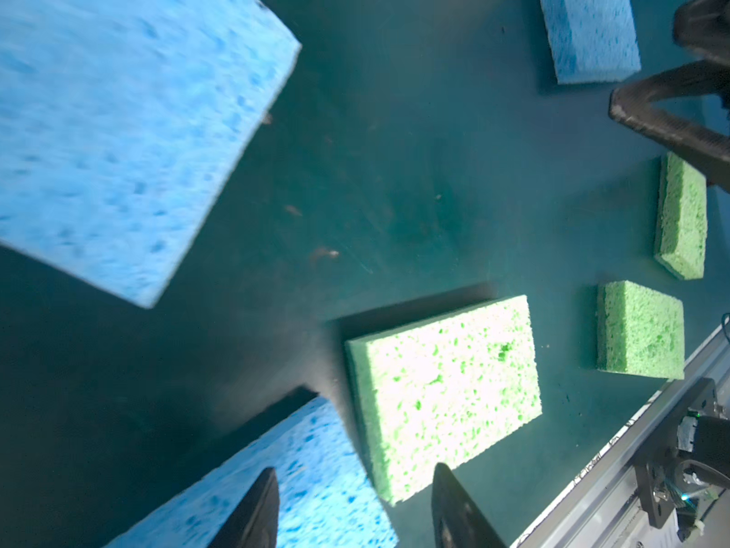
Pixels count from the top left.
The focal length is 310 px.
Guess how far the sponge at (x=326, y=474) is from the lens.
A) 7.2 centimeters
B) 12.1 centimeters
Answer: B)
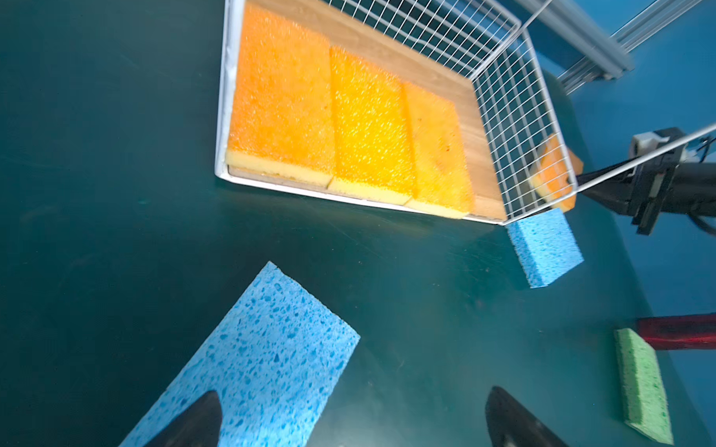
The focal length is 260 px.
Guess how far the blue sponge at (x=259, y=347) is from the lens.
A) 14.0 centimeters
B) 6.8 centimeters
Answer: A)
